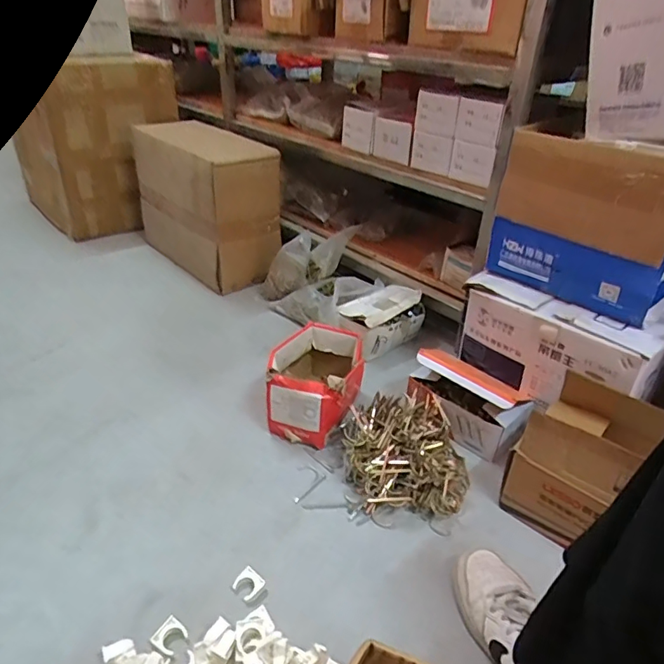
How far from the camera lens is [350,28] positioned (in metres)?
0.877

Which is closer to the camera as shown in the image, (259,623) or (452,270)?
(259,623)

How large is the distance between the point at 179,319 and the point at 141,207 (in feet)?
1.360

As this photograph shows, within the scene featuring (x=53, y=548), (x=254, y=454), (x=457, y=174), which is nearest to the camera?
(x=53, y=548)

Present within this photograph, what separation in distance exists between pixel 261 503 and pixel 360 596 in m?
0.192

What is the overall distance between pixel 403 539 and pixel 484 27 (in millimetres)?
722

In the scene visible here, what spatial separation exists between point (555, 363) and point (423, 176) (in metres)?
0.430

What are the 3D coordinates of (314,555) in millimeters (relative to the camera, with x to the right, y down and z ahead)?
(-23, 296, 663)

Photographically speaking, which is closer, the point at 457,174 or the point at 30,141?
the point at 457,174

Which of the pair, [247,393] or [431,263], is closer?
[247,393]

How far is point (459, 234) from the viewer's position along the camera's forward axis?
131.8 centimetres

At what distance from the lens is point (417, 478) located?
0.725 m

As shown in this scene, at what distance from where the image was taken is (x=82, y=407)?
874 mm

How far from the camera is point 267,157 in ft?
3.584

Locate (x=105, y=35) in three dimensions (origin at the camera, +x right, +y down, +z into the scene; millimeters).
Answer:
(-528, -693, 1172)

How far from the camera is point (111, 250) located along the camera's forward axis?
1382 millimetres

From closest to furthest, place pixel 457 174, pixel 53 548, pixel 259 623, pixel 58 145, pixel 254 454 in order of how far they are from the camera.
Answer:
1. pixel 259 623
2. pixel 53 548
3. pixel 254 454
4. pixel 457 174
5. pixel 58 145

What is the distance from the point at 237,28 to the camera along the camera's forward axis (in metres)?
1.114

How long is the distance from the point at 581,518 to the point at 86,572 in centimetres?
63.5

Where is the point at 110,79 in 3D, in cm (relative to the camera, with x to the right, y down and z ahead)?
(-51.5, -58.6, 116.5)

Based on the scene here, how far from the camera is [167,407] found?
34.64 inches

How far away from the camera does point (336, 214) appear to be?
4.106 ft

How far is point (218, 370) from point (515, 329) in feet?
1.800
